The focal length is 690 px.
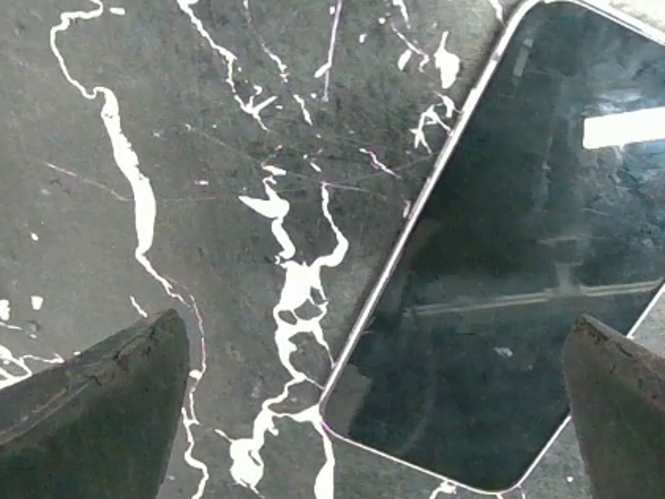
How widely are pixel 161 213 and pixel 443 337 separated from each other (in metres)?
0.089

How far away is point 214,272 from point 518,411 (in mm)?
101

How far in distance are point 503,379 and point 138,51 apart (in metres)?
0.137

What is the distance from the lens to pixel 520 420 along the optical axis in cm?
20.6

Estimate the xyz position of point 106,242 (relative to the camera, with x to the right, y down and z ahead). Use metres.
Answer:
(-0.066, -0.002, 0.206)

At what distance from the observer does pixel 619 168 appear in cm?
16.9

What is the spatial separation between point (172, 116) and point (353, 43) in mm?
53

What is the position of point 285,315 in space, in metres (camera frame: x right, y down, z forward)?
(-0.014, 0.020, 0.209)

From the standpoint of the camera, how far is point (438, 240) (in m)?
0.189

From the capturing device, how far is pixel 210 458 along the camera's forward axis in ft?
0.776

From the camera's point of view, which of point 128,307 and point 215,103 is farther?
point 128,307

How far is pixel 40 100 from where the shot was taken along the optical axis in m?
0.190

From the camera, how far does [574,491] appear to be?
0.736ft

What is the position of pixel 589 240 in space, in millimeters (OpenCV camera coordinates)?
(69, -2, 179)

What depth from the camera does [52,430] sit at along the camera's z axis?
0.303 feet

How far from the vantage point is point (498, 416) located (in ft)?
0.677

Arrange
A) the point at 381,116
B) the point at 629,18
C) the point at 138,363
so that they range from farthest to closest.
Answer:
the point at 381,116, the point at 629,18, the point at 138,363

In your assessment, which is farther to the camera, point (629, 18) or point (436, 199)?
point (436, 199)

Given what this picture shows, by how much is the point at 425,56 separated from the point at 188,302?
0.333 feet

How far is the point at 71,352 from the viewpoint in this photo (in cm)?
22.5

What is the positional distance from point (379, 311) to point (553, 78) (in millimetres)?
82

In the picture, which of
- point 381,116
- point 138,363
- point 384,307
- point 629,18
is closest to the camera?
point 138,363
